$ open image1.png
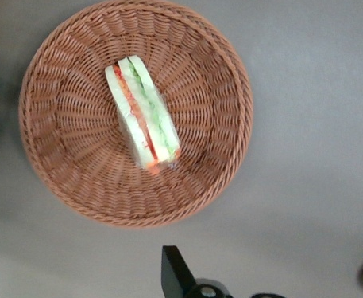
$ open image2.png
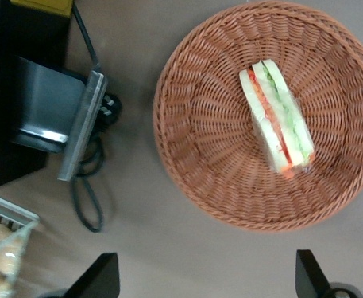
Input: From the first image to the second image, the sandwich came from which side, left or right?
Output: Left.
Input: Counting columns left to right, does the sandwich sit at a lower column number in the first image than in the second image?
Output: Yes.
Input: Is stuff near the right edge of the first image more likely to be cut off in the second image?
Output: Yes.
